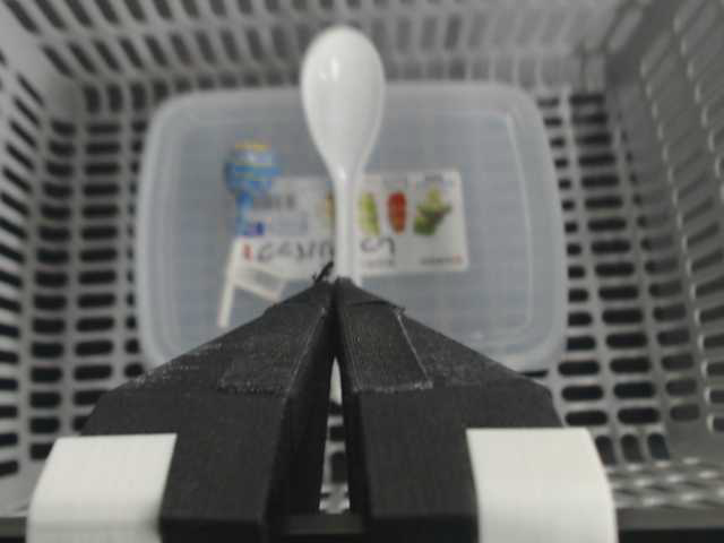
depth from camera for the container @ (487, 170)
Answer:
36.4 cm
Between the container @ (487, 170) and the spoon @ (342, 79), what's the distance?
Answer:
8.6 cm
Check whether the spoon @ (342, 79) lies at a greater depth than the basket walls @ (668, 226). Reply YES or NO.
Answer:
NO
What's the camera's distance to pixel (622, 430)?
Answer:
39.6 cm
So how far away from us is pixel (422, 167) in this picture?
Answer:
36.4 cm
How far is the basket walls @ (668, 226) away from pixel (367, 132)?
Answer:
19.9 cm
